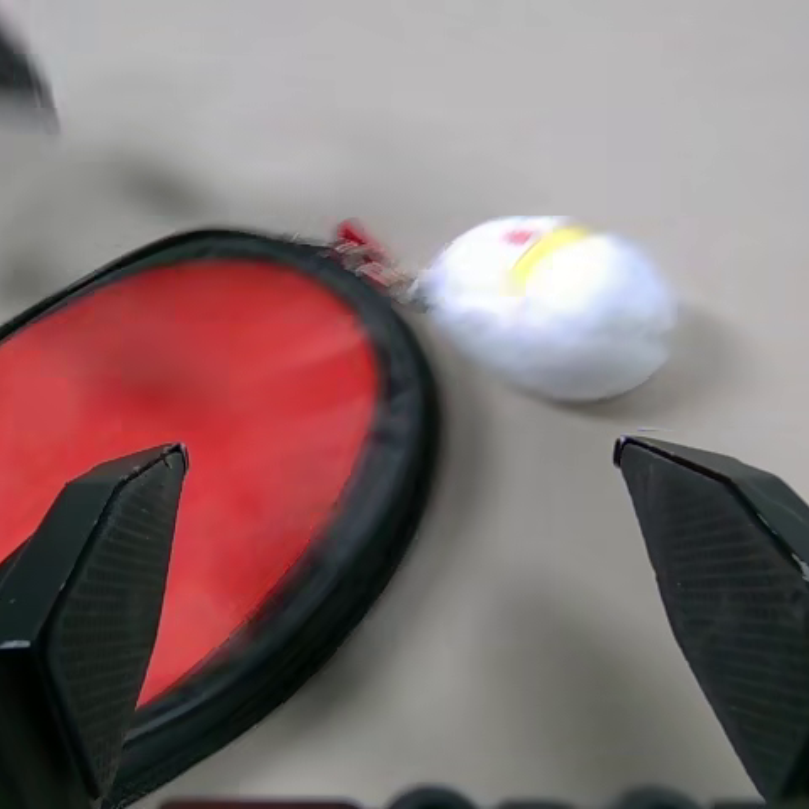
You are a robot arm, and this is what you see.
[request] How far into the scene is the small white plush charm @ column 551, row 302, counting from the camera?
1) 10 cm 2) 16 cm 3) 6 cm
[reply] 2
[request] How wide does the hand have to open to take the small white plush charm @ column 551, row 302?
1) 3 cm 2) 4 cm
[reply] 2
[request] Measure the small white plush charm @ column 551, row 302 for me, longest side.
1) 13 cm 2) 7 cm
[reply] 2
